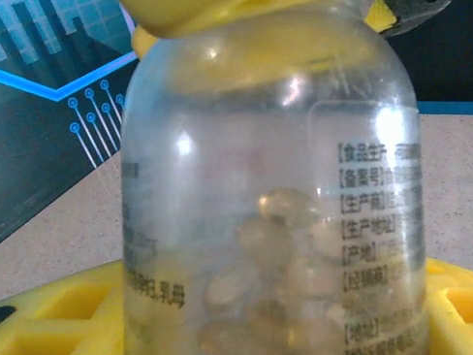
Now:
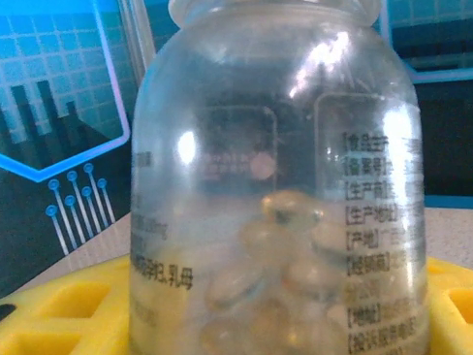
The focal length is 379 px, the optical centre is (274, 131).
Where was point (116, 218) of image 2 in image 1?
hidden
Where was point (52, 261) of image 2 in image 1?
[85, 173]
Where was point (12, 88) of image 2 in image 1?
[13, 6]
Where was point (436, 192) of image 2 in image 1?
[459, 98]
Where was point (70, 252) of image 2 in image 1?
[98, 165]
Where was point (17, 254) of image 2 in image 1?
[50, 169]
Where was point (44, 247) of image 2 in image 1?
[74, 160]
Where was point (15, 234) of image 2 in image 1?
[44, 151]
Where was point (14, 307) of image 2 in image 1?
on the gripper
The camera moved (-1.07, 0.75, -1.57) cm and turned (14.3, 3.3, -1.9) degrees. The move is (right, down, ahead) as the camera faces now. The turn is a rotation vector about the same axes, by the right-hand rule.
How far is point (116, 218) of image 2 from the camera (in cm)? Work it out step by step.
Match in image 1: hidden, so can't triangulate
Estimated depth ≈ 75.0 cm
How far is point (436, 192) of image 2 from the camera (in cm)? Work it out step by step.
Match in image 1: (459, 98)
Lens distortion: small
With the camera's turn undone = (459, 98) rotated by (-14.3, -3.3, 1.9) degrees = (434, 199)
Parallax in y = 199 - 192 = 7 px, too small to triangulate
Estimated depth ≈ 67.4 cm
